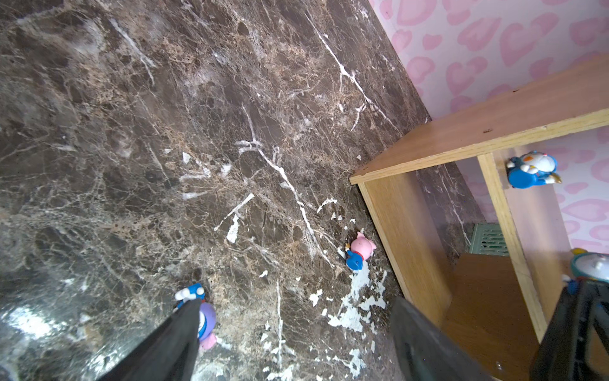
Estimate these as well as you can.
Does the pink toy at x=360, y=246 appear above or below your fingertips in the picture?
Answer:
above
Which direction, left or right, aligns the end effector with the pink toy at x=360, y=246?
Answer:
right
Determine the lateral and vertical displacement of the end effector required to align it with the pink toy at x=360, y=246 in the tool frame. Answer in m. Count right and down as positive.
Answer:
(0.09, 0.12)
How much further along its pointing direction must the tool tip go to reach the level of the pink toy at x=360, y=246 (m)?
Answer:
0.17
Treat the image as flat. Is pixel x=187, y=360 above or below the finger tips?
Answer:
below
